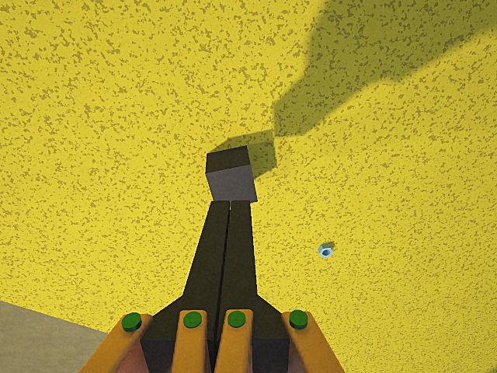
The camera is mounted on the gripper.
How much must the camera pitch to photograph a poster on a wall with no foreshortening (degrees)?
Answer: 58
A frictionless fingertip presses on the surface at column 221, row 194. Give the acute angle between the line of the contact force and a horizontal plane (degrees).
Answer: 90
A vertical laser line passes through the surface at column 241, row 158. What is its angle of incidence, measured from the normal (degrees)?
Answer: 90
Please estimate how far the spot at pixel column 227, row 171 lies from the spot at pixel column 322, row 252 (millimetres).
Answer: 113
